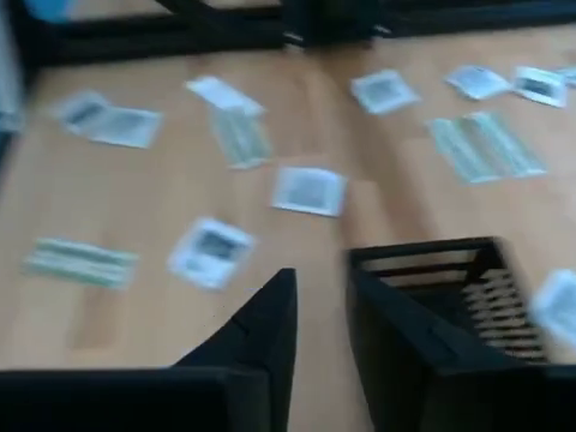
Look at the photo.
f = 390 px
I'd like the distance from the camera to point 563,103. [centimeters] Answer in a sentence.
The camera is separated from point 563,103 by 41.2 cm.
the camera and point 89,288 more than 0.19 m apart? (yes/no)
yes
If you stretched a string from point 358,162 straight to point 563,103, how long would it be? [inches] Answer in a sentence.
The real-world distance between point 358,162 and point 563,103 is approximately 9.4 in.
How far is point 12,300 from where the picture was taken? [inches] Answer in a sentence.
The distance from the camera to point 12,300 is 12.2 in.
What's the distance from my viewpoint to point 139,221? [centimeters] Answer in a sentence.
The camera is separated from point 139,221 by 34.8 cm.
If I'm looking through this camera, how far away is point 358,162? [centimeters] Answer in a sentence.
From the viewpoint of this photo, point 358,162 is 37.7 cm away.
